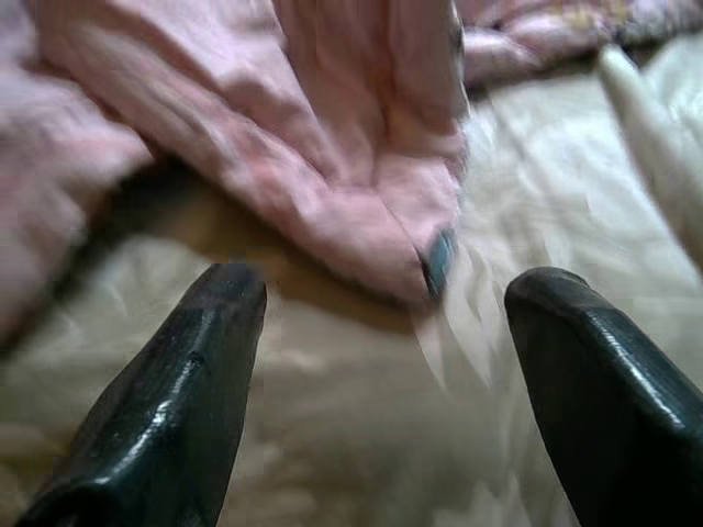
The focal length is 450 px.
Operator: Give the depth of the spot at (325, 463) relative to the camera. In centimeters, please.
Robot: 18.4
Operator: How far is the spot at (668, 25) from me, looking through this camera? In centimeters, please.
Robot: 39.6
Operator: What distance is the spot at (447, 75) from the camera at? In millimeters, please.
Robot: 259
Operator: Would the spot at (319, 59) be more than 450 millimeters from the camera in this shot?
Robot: No
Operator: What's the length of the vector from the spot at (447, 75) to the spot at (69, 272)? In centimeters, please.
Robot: 23.1
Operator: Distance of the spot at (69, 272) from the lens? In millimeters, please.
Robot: 215
